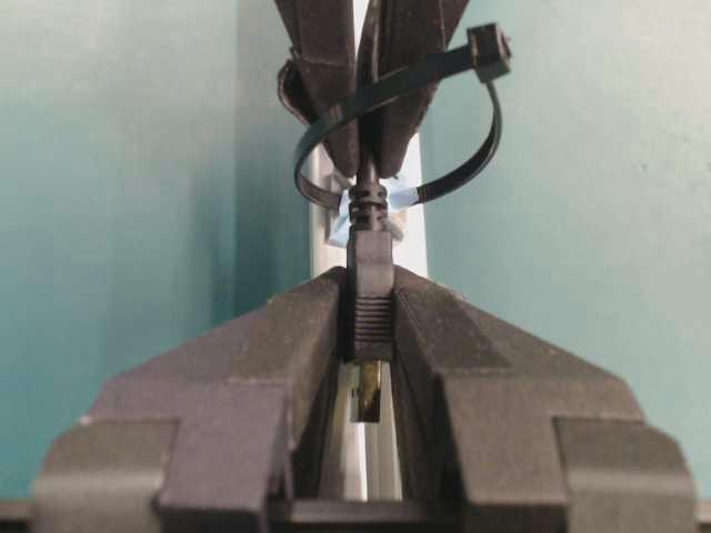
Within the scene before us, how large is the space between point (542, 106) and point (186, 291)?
0.427 feet

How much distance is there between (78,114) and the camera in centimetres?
21.8

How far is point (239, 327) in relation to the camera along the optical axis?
104 mm

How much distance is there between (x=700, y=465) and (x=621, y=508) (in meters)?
0.164

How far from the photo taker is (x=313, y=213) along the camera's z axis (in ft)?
0.668

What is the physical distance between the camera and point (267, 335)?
9.9cm

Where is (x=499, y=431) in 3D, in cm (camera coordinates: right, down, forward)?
(1.6, 1.7, 7.1)

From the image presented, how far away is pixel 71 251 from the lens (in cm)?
20.5

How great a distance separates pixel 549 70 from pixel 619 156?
37 mm

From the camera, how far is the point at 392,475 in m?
0.172

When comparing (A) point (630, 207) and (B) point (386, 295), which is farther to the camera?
(A) point (630, 207)

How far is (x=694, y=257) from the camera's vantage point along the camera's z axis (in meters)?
0.223

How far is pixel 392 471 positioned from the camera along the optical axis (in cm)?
17.0

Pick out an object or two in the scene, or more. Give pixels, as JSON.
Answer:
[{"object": "wire", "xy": [367, 291]}]

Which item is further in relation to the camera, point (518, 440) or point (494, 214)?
point (494, 214)

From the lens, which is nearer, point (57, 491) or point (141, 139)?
point (57, 491)

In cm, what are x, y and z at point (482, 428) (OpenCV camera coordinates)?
(1.4, 1.7, 7.2)
